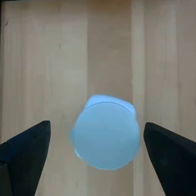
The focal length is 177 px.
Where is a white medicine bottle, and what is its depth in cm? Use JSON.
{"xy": [106, 132], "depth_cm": 9.8}
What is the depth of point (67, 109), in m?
0.186
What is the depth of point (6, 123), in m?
0.190
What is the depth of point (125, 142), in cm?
9.7
